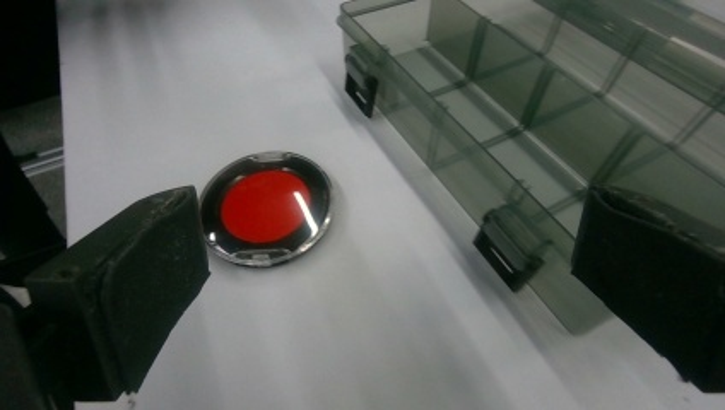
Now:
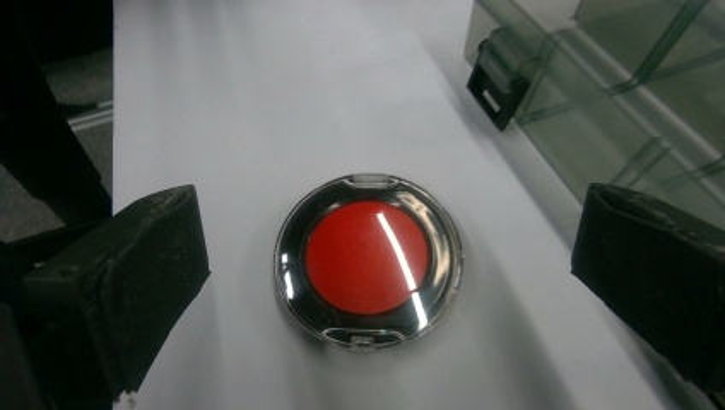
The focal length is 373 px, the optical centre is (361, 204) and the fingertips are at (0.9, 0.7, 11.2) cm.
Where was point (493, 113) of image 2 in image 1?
[362, 106]
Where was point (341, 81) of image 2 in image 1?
[252, 93]
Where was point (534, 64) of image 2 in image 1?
[378, 67]
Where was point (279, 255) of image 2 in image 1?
[201, 213]
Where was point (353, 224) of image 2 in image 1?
[256, 187]
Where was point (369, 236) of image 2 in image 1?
[269, 194]
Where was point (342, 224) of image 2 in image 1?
[248, 188]
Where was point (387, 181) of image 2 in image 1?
[282, 156]
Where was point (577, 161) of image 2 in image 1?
[423, 136]
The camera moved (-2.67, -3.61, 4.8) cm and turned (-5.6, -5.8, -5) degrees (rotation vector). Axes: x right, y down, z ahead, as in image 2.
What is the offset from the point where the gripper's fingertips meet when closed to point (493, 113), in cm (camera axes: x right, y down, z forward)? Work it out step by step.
Match in image 1: (362, 106)
Lens distortion: small
Without the rotation = (362, 106) rotated by (5.6, 5.8, 5) degrees = (411, 67)
Disparity in x = 411 − 493 = -82 px
Pixels from centre = 411 − 361 = 50 px
Depth = (focal length × move right − pixels from centre × move ahead) / disparity = (373 × (-2.67) − 50 × 4.8) / (-82) = (-995.91 − 240) / (-82) = -1235.91 / (-82) = 15.1 cm
Right of the camera = (x − centre x) × depth / focal length = (493 − 361) × 15.1 / 373 = 5.3 cm
Down from the camera = (y − centre y) × depth / focal length = (113 − 204) × 15.1 / 373 = -3.7 cm
From the fingertips = (right, down, depth) − fingertips = (5.3, -3.7, 15.1) − (0.9, 0.7, 11.2) = (4.4, -4.4, 3.9) cm
If I closed now, would that point be between the fingertips? no
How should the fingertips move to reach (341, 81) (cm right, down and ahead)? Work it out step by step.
Match in image 1: (252, 93)
Lens distortion: small
Without the rotation = (252, 93) rotated by (5.6, 5.8, 5) degrees = (301, 47)
Disparity in x = 301 − 341 = -40 px
Pixels from centre = 301 − 361 = -60 px
Depth = (focal length × move right − pixels from centre × move ahead) / disparity = (373 × (-2.67) − (-60) × 4.8) / (-40) = (-995.91 − (-288)) / (-40) = -707.91 / (-40) = 17.7 cm
Right of the camera = (x − centre x) × depth / focal length = (341 − 361) × 17.7 / 373 = -0.9 cm
Down from the camera = (y − centre y) × depth / focal length = (81 − 204) × 17.7 / 373 = -5.8 cm
From the fingertips = (right, down, depth) − fingertips = (-0.9, -5.8, 17.7) − (0.9, 0.7, 11.2) = (-1.8, -6.5, 6.5) cm
If I closed now, would that point be between the fingertips? no
